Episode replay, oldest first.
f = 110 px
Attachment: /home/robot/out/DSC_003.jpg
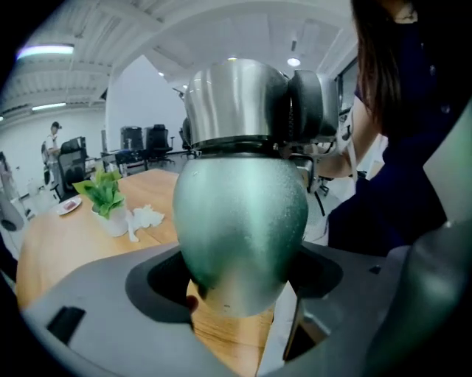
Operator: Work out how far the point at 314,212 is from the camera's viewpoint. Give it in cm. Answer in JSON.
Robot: {"value_cm": 131}
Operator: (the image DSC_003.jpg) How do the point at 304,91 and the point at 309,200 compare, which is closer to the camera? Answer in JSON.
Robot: {"value": "point at 304,91"}
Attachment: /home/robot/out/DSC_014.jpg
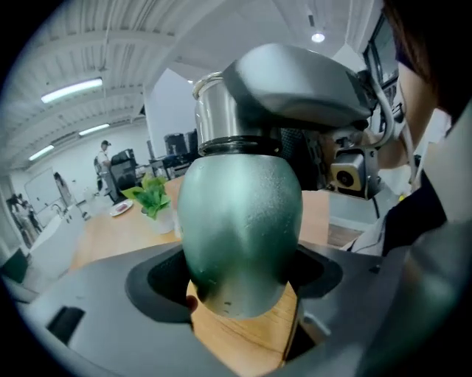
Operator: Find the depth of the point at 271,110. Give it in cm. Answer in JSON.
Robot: {"value_cm": 5}
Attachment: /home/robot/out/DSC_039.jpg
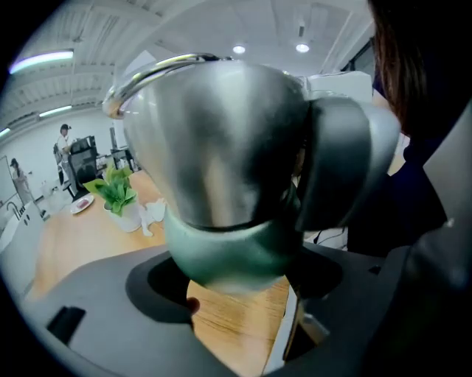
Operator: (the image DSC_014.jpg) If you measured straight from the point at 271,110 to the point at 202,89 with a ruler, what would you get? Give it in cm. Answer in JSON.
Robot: {"value_cm": 4}
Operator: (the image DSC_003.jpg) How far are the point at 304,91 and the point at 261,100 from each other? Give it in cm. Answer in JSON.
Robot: {"value_cm": 2}
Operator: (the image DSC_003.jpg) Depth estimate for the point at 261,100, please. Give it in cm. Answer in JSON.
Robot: {"value_cm": 4}
